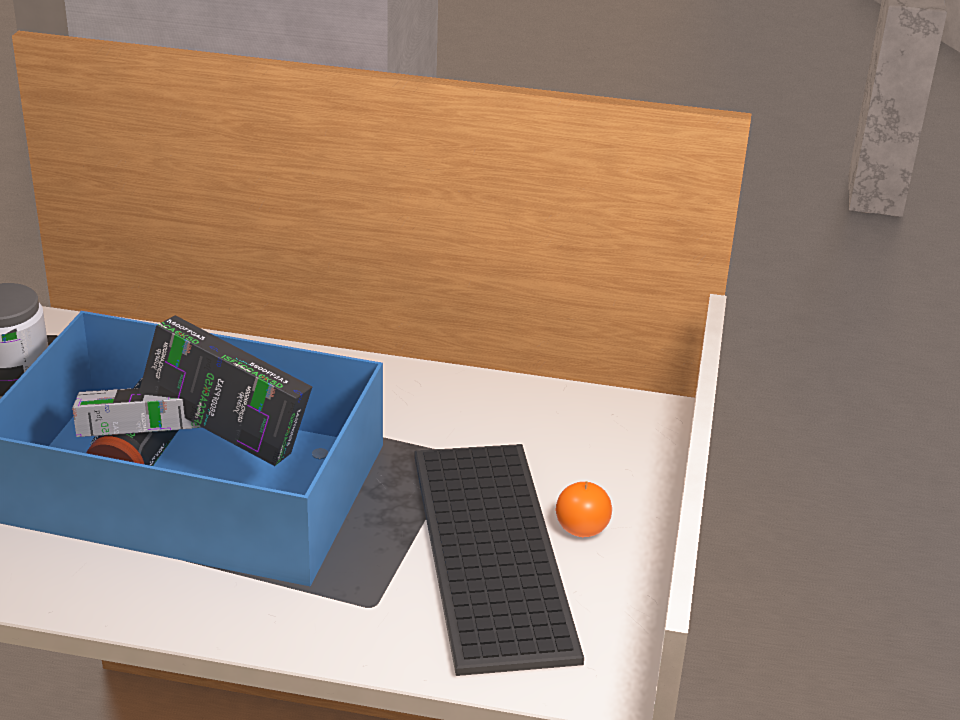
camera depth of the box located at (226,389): 5.4 ft
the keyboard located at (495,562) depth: 5.3 ft
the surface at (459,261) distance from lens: 6.7 ft
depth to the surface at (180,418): 5.5 ft
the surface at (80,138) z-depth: 6.8 ft
